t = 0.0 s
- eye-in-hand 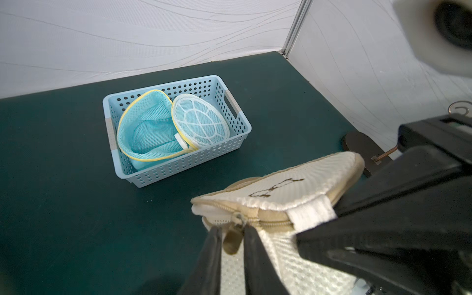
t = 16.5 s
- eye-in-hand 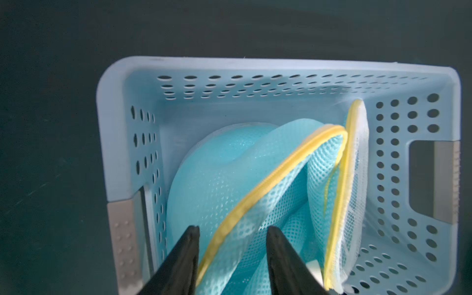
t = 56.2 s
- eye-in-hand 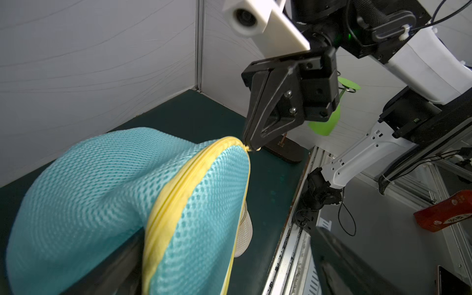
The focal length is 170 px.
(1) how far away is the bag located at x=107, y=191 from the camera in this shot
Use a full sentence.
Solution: The bag located at x=107, y=191 is at a depth of 9.5 centimetres.
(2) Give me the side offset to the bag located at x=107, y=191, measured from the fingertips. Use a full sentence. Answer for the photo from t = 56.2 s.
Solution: Relative to the jaws, the side-to-side position of the bag located at x=107, y=191 is 7.3 centimetres to the left.
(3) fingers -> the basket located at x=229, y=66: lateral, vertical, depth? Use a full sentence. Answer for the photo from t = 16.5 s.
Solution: Relative to the jaws and in their own frame, the basket located at x=229, y=66 is 0.2 centimetres to the left, 8.2 centimetres up and 3.9 centimetres forward.
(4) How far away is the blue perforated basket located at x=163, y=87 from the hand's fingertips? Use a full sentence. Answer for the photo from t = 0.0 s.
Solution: The separation between the fingertips and the blue perforated basket located at x=163, y=87 measures 42.5 centimetres.
